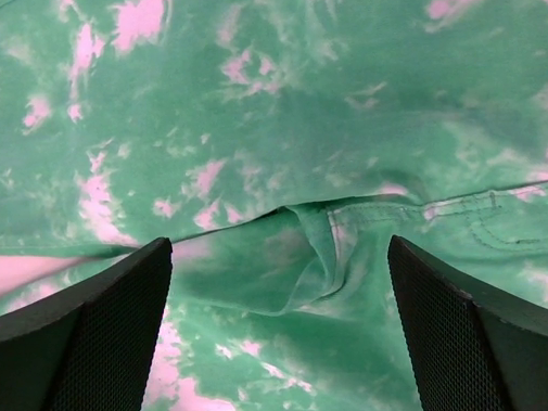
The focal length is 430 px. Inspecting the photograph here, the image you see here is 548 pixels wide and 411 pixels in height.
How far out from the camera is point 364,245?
0.209 meters

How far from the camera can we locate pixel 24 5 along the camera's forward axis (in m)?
0.284

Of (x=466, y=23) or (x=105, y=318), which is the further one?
(x=466, y=23)

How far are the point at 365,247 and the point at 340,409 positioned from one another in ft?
0.423

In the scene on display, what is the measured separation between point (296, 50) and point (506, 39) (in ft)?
0.344

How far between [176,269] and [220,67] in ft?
0.392

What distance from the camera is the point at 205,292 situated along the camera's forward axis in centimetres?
23.7

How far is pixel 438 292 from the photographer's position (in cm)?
10.4

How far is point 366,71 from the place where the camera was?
0.724 ft

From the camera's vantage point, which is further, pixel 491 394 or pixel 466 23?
pixel 466 23

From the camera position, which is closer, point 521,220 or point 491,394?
point 491,394

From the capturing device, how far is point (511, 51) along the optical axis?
0.194 metres

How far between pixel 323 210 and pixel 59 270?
22.9cm

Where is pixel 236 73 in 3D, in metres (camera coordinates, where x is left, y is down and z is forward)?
(0.022, -0.077, 0.243)

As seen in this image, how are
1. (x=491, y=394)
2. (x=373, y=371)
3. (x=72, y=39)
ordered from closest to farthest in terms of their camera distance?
(x=491, y=394) → (x=373, y=371) → (x=72, y=39)

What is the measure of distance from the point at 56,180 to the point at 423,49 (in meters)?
0.253

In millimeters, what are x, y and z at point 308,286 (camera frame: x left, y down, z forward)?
(-17, 40, 209)

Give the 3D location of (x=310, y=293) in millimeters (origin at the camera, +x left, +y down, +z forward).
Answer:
(-18, 43, 210)

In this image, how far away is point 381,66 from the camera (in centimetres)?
21.7

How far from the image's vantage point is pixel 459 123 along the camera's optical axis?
0.657 ft

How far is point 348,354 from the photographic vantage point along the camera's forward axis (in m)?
0.242

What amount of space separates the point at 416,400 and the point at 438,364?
132mm

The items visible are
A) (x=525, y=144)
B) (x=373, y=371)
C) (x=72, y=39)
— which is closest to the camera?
(x=525, y=144)
